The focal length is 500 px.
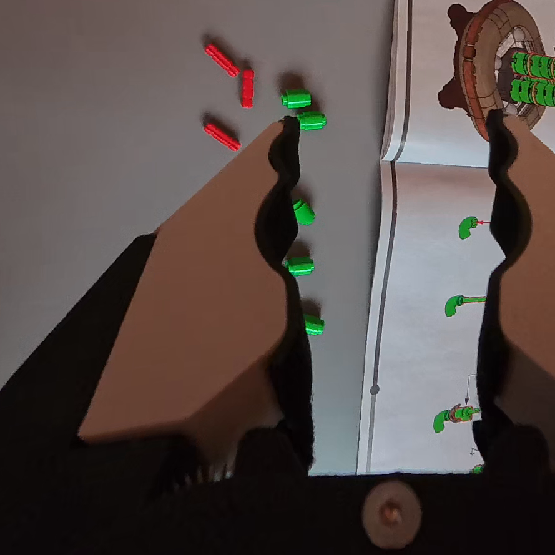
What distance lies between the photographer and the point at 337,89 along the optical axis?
21.3 cm

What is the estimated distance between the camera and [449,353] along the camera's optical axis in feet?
0.862

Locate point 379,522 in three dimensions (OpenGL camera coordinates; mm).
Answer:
(12, -24, -58)

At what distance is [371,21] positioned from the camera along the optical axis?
0.205 meters

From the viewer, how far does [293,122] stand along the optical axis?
0.127 metres

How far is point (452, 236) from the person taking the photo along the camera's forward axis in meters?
0.238

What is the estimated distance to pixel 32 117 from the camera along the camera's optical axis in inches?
7.94

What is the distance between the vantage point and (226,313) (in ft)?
0.275

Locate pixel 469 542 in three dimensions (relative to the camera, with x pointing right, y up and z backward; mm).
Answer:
(19, -25, -52)

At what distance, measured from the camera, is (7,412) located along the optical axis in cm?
7.9

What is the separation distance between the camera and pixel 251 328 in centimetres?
8.1

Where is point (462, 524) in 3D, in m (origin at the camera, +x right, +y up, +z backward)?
(0.019, -0.024, -0.053)
